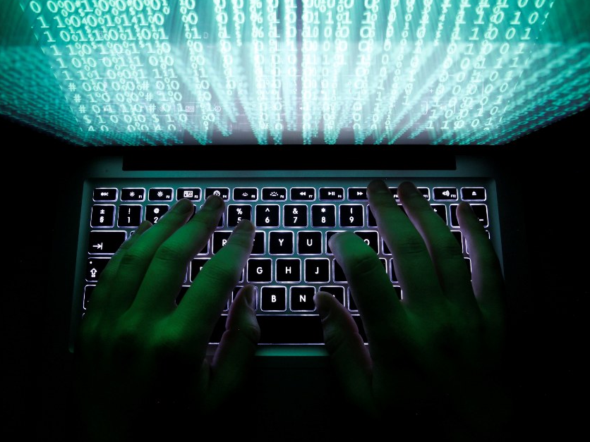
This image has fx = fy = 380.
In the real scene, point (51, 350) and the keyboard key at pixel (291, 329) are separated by 149 millimetres, point to point.
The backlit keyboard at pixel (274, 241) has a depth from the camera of 249 millimetres.
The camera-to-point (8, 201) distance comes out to 260 millimetres.
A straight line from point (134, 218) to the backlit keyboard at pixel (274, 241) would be 96 millimetres long.
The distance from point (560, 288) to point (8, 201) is 373 millimetres.
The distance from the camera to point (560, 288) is 242 millimetres.
